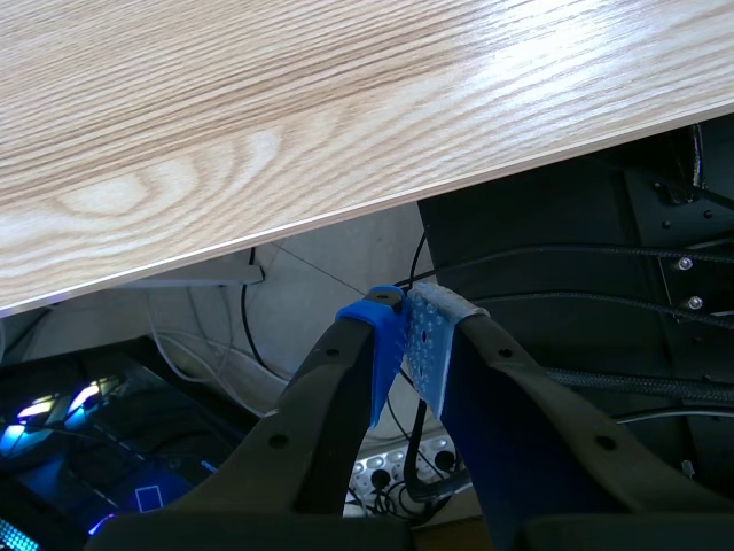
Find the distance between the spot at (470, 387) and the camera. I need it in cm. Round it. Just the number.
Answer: 9
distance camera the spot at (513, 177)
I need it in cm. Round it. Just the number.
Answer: 37
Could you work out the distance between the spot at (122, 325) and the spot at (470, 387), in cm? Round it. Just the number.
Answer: 111
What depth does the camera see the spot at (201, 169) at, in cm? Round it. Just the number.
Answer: 16
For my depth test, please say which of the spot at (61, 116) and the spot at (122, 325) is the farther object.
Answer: spot at (122, 325)
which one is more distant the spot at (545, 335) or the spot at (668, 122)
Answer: spot at (545, 335)
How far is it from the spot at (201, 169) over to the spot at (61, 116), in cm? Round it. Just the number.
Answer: 6
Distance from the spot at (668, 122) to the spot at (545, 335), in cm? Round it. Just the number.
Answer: 26
